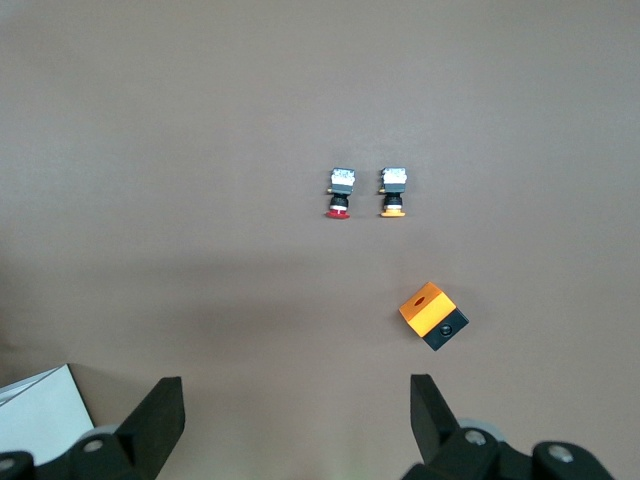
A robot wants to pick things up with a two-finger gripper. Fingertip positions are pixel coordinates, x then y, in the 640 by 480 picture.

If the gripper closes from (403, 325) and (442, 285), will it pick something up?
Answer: Yes

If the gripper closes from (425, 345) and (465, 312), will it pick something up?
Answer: Yes

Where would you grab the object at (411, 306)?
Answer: [[412, 334], [454, 297]]

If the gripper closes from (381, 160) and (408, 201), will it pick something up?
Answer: Yes

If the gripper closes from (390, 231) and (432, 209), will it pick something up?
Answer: No

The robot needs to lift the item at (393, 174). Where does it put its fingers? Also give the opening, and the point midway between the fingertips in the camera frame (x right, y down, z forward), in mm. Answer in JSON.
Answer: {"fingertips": [[375, 192], [408, 192]], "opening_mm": 54, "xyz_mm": [113, -80, 631]}

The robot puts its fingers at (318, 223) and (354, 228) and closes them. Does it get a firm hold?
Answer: No

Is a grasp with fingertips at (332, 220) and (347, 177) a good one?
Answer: No

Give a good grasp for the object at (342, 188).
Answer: [[324, 191], [356, 195]]

